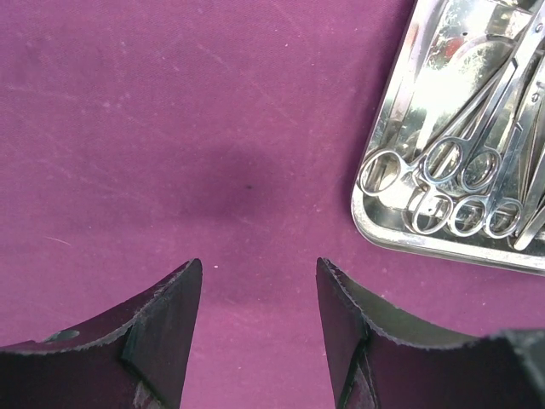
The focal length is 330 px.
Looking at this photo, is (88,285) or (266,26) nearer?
(266,26)

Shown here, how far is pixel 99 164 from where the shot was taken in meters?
0.168

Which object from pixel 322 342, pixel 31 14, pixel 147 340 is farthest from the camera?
pixel 322 342

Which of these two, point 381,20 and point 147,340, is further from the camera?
point 381,20

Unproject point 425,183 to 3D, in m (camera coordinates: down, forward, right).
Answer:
(-0.014, 0.197, 0.088)

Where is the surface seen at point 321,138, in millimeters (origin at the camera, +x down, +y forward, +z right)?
(-37, 181, 24)

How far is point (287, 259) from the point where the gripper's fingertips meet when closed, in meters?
0.058

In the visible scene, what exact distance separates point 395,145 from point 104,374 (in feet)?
0.565

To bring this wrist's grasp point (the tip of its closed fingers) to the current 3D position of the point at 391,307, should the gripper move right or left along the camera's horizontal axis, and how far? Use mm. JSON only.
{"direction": "right", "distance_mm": 39}

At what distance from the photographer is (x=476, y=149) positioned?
19.3 centimetres

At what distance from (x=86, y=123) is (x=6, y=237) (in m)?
0.077

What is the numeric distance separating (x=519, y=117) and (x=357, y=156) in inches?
3.88

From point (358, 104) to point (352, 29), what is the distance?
3.6 cm

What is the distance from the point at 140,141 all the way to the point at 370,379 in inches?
5.87

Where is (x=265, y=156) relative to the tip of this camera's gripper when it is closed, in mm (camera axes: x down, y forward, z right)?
(-52, 32, 1)

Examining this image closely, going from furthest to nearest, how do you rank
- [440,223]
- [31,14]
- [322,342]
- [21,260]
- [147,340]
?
[322,342] → [440,223] → [21,260] → [31,14] → [147,340]

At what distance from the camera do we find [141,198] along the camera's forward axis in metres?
0.177

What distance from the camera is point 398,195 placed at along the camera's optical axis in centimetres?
19.7

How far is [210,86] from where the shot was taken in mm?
163

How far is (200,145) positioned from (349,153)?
82 mm

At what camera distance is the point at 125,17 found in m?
0.147

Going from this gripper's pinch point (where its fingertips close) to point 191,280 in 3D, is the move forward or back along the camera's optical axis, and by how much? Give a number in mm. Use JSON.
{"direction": "back", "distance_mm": 21}

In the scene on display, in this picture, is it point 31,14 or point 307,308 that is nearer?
point 31,14

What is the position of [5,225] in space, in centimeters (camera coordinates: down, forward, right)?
(0.9, 17.1, -14.2)

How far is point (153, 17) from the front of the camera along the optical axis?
0.489ft

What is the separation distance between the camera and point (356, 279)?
0.707 ft

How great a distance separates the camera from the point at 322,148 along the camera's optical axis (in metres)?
0.183
